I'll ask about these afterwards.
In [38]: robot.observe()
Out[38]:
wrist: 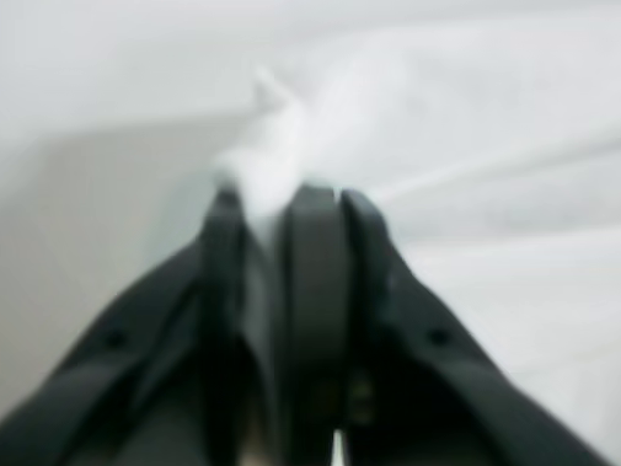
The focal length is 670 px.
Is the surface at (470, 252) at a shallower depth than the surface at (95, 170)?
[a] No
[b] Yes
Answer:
b
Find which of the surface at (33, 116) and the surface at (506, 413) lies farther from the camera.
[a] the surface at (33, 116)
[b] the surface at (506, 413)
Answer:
a
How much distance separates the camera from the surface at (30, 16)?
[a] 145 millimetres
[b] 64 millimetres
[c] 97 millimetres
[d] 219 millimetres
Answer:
d
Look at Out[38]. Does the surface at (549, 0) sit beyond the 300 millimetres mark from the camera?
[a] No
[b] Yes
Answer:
a
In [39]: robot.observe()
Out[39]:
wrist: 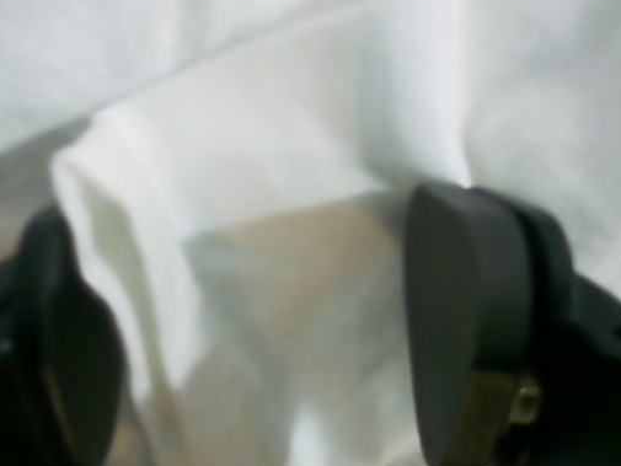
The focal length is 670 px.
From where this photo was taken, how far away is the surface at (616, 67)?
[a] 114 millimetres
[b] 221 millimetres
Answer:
a
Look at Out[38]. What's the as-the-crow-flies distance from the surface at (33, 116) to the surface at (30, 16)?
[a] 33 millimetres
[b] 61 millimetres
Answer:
a
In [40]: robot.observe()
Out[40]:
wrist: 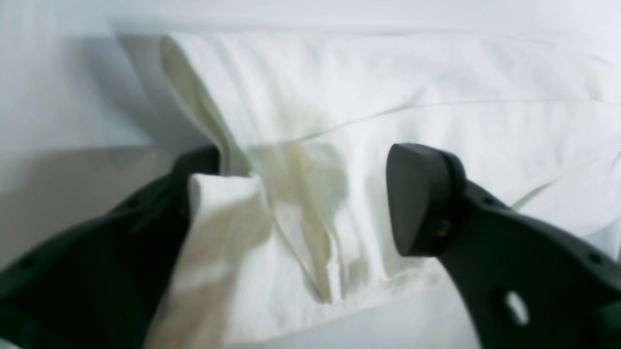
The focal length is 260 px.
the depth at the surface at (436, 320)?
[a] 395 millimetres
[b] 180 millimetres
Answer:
b
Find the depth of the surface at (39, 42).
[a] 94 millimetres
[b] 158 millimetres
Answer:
a
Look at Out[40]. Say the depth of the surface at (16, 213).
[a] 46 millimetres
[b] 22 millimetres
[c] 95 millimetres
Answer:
c
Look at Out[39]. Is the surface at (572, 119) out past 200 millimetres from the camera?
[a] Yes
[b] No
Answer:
b
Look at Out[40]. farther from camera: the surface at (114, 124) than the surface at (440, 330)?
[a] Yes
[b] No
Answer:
b
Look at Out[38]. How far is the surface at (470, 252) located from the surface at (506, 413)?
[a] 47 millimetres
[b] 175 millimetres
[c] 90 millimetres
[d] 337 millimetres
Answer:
c
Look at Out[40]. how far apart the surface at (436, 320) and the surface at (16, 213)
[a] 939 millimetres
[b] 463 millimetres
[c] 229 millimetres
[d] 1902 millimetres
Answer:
c
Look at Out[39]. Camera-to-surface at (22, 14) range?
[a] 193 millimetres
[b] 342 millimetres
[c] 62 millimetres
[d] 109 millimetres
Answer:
d
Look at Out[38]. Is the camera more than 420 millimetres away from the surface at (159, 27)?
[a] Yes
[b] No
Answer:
b
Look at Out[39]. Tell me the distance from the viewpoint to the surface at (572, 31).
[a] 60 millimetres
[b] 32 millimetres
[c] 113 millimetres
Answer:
c
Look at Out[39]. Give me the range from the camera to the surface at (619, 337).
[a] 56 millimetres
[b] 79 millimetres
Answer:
b
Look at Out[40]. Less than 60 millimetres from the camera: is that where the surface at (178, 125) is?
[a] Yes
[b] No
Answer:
b
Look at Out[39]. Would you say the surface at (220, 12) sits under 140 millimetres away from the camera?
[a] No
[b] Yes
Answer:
b
